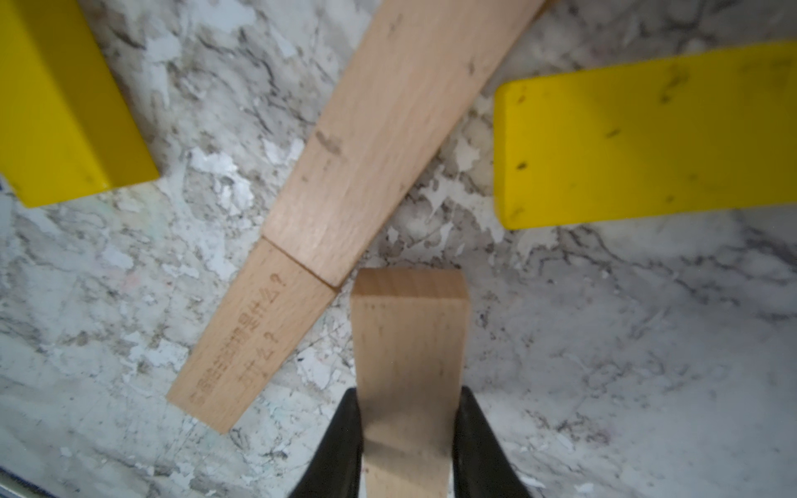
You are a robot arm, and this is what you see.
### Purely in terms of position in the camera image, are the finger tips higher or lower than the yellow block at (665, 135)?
lower

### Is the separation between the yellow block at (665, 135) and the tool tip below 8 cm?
no

